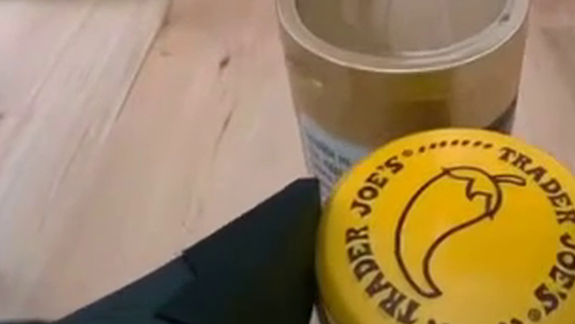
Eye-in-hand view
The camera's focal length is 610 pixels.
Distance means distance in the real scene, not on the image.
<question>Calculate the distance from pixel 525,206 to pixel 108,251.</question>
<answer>7.4 inches</answer>
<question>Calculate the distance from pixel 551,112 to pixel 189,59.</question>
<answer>7.1 inches</answer>
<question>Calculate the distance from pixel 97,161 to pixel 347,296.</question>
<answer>8.4 inches</answer>
